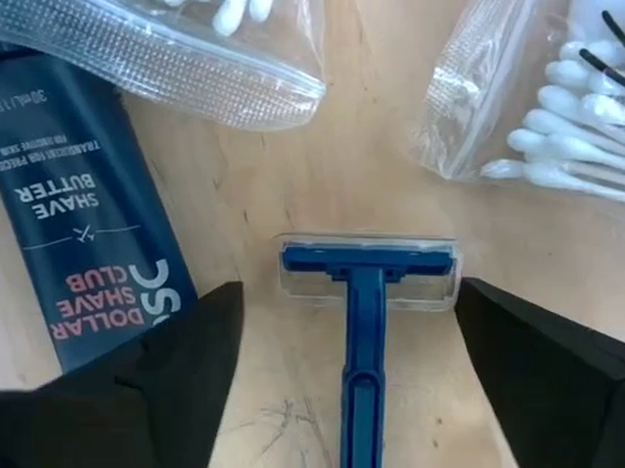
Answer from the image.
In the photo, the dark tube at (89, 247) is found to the left of the gripper.
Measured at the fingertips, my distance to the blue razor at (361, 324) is 1.3 centimetres.
